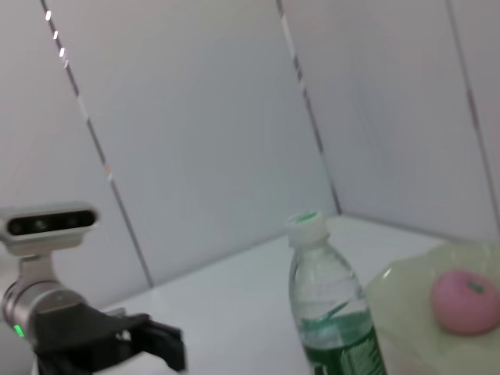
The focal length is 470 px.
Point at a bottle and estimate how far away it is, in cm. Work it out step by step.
Location: (331, 312)
Edges: (292, 307), (363, 289)
Size in pixels = √((363 − 292)² + (307 − 289)²) = 73 px
Real size ≈ 5.6 cm
Distance = focal length × real size ÷ size in pixels = 470 × 5.6 ÷ 73 = 36.1 cm
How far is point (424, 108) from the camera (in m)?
0.639
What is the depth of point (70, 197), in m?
0.823
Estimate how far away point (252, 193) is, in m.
0.925
